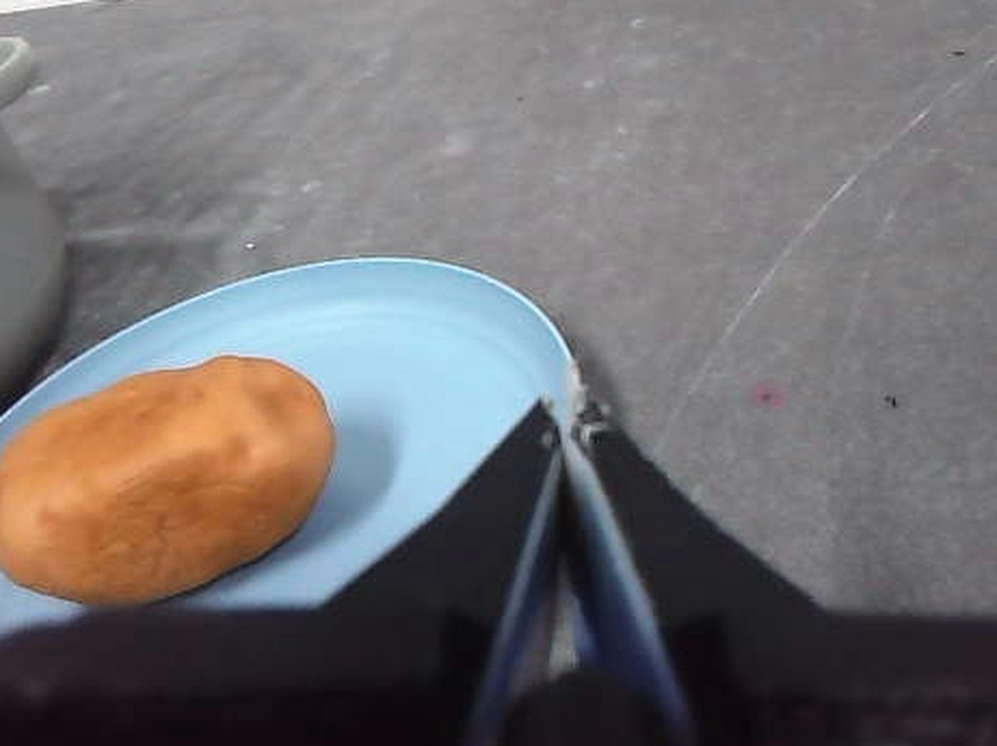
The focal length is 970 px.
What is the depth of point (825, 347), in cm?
32.0
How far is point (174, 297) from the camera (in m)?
0.42
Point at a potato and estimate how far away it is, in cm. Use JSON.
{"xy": [163, 478], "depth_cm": 24.9}
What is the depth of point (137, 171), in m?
0.54
